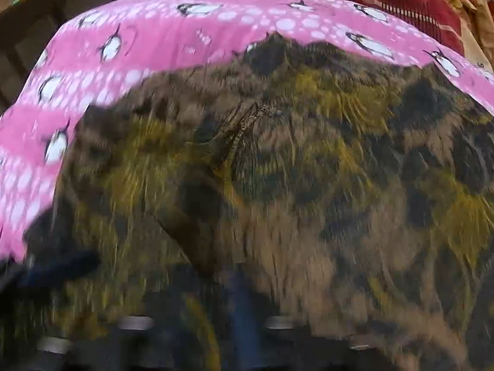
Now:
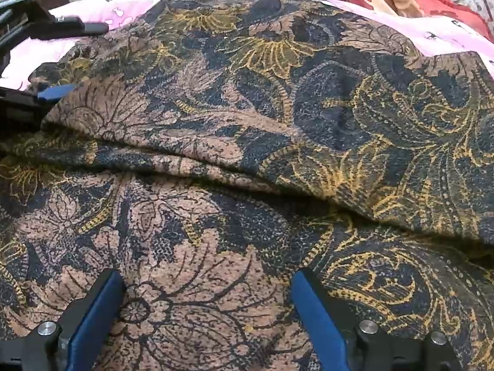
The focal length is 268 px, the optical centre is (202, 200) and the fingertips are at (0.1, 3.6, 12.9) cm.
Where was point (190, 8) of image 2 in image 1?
[318, 66]
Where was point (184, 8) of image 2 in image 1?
[310, 64]
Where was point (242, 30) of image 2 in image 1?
[396, 136]
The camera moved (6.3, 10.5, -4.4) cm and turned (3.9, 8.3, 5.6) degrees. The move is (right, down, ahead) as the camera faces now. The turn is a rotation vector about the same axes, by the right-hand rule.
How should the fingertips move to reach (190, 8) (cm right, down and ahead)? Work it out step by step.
In image 1: (318, 66)
Lens distortion: too large to triangulate
Depth ≈ 22.1 cm
Right of the camera ≈ -1.2 cm
Down from the camera ≈ -19.6 cm
From the fingertips = (right, down, depth) - fingertips = (-1.2, -19.6, 22.1) - (0.1, 3.6, 12.9) = (-1.3, -23.2, 9.2) cm
Between the fingers? no
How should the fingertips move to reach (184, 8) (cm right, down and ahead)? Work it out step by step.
In image 1: (310, 64)
Lens distortion: too large to triangulate
Depth ≈ 22.3 cm
Right of the camera ≈ -1.9 cm
Down from the camera ≈ -19.8 cm
From the fingertips = (right, down, depth) - fingertips = (-1.9, -19.8, 22.3) - (0.1, 3.6, 12.9) = (-2.0, -23.4, 9.4) cm
Between the fingers? no
